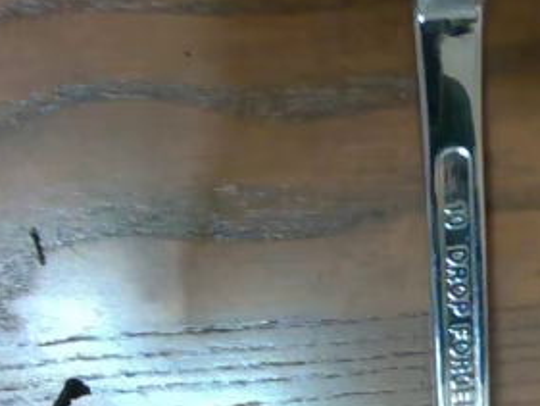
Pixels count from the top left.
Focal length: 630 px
Input: In this picture, how far from the camera is the shiny silver wrench at <452, 285>? No need to be exact.
Output: About 11 cm
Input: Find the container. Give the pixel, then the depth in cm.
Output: Can't see any container
Input: Depth of pixel <412, 108> from the viewer? No need to be exact.
Output: About 10 cm
